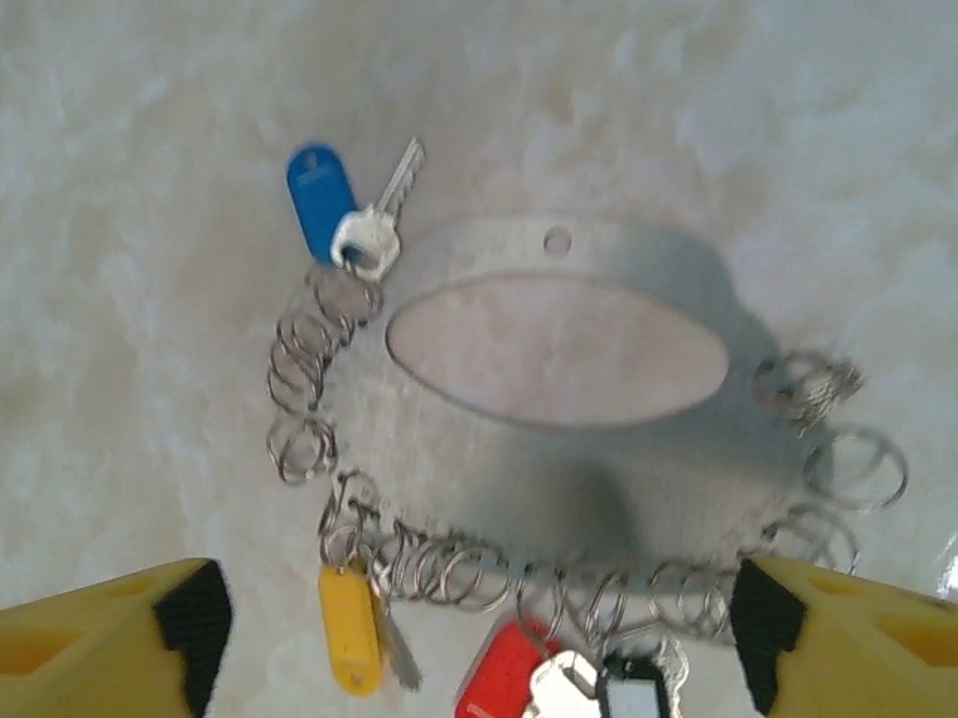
Would a robot that believes the blue-tagged key at pixel (318, 180) is further right than the red tag at pixel (497, 691) in this view be mistaken?
yes
In standard image pixel coordinates, would the check x(the blue-tagged key at pixel (318, 180)) > x(the red tag at pixel (497, 691)) pass?
no
To come at the small metal key at pixel (367, 235) from its side facing away from the gripper, should you approach it from its right or left, in the camera's view?
left
After a quarter turn clockwise of the image, which of the small metal key at pixel (367, 235) or the yellow tag at pixel (348, 599) lies closer to the left edge?
the yellow tag
